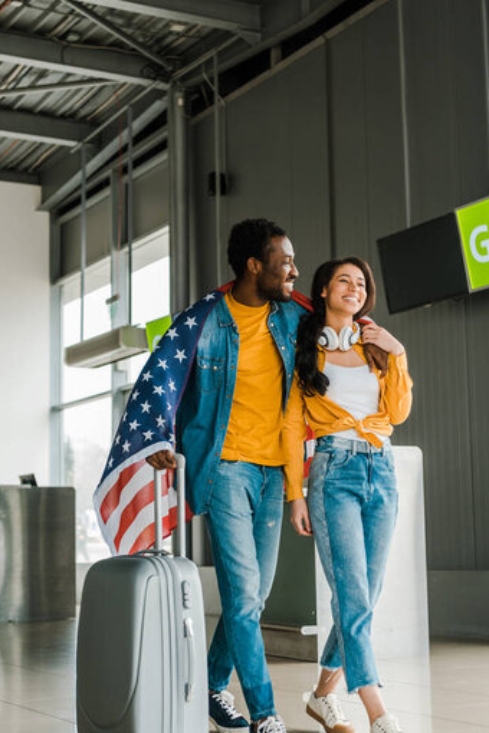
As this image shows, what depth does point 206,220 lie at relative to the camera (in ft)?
35.0

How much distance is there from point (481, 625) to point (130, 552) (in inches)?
162

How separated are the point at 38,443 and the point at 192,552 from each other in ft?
14.0

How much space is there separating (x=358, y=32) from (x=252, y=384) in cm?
592

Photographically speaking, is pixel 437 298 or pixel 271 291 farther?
pixel 437 298

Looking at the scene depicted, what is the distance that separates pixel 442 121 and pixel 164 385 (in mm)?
4894

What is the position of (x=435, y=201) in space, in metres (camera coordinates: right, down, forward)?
(1.31, -1.13, 7.49)

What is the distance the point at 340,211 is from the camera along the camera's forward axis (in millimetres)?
8627

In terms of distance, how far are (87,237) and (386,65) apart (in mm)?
6268

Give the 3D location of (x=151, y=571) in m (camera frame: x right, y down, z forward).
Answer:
(-0.24, 0.53, 2.79)

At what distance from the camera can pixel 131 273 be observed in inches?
473

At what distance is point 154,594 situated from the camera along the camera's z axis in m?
2.77

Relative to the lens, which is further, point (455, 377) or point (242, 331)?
point (455, 377)

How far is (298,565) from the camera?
5892 mm

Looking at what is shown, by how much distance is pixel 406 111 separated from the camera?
7.73 m

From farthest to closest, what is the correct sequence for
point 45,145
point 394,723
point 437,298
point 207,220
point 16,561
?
1. point 45,145
2. point 207,220
3. point 16,561
4. point 437,298
5. point 394,723

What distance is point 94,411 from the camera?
13478 mm

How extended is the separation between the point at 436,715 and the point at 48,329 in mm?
11336

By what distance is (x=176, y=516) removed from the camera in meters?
3.18

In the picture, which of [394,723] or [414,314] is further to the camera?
[414,314]

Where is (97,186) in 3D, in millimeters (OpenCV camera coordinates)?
(-1806, -2210, 13333)

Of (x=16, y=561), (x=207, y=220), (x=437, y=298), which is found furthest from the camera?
(x=207, y=220)

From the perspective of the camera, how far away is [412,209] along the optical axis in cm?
771
